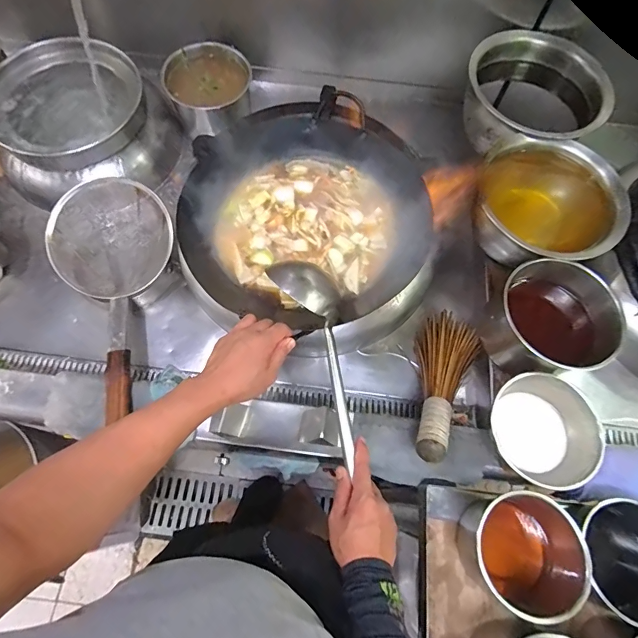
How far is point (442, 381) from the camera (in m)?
0.661
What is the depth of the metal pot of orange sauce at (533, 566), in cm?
59.0
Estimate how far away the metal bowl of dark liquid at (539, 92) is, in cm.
78.6
